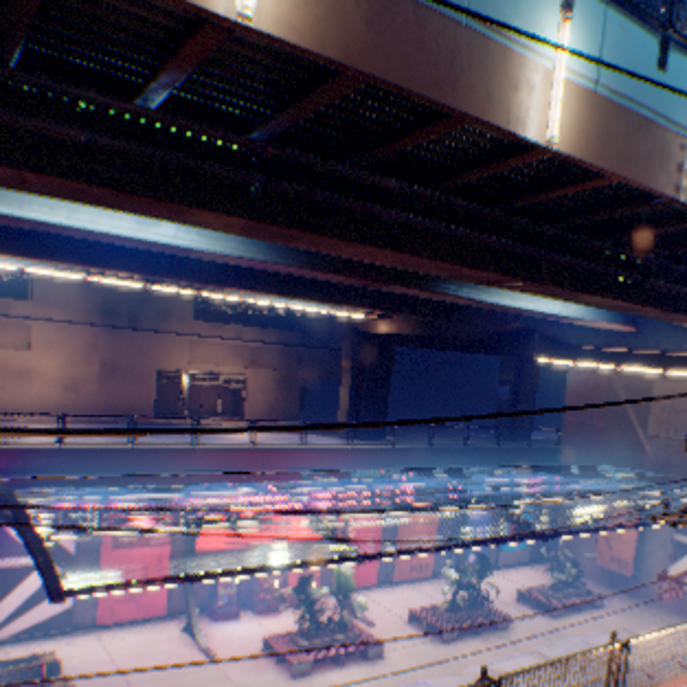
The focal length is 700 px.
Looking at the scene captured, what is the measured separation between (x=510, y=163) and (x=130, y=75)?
19.1ft

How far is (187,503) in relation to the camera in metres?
29.2

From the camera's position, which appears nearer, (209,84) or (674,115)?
(209,84)

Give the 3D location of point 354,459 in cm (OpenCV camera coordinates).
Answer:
(69, 577, 3391)

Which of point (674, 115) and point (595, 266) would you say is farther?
point (595, 266)

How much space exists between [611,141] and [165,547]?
954 inches

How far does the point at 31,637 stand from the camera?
89.1ft

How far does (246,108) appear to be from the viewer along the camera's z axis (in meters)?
11.8

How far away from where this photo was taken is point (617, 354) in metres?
28.3

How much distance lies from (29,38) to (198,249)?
7457 millimetres

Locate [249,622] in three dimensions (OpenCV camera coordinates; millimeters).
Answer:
(-3867, 11953, 29684)

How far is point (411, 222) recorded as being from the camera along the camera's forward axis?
13.5m

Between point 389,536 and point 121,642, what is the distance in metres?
13.3

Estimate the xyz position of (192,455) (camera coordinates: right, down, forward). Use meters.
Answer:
(-6.01, 4.80, 30.00)

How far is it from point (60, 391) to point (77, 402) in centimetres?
121

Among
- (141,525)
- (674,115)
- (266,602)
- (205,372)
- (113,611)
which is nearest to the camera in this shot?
(674,115)

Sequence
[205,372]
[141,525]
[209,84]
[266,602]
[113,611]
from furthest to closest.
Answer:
[205,372]
[266,602]
[113,611]
[141,525]
[209,84]

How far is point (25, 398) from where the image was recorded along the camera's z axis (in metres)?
46.4

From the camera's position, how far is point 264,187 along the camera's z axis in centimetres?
1200

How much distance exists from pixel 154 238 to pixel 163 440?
2318 cm

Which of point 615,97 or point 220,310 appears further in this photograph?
point 220,310

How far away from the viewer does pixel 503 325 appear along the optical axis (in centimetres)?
3248

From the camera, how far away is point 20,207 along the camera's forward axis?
51.6 feet
